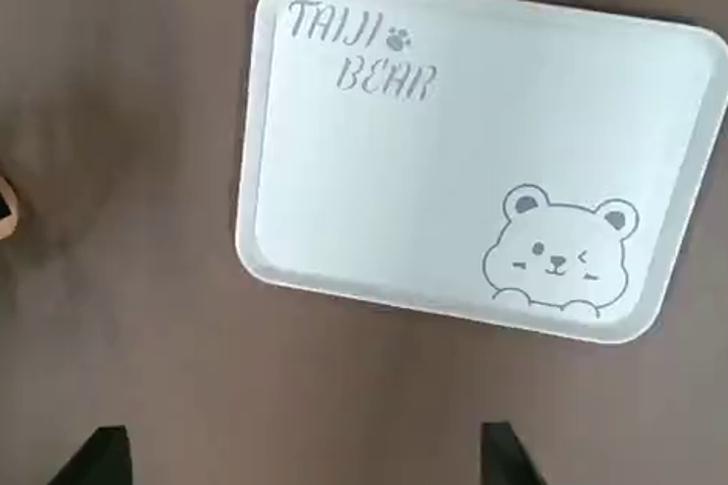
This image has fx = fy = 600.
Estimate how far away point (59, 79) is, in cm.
44.2
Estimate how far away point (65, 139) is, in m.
0.45
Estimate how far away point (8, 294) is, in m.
0.50
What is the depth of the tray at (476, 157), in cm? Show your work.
Actual size ≈ 31.4 cm
Edges: (247, 126), (698, 191)
Size in the image = √((698 - 247)² + (191 - 126)²) = 456 px
Depth = focal length × actual size / size in the image = 600 × 31.4 / 456 = 41.3 cm
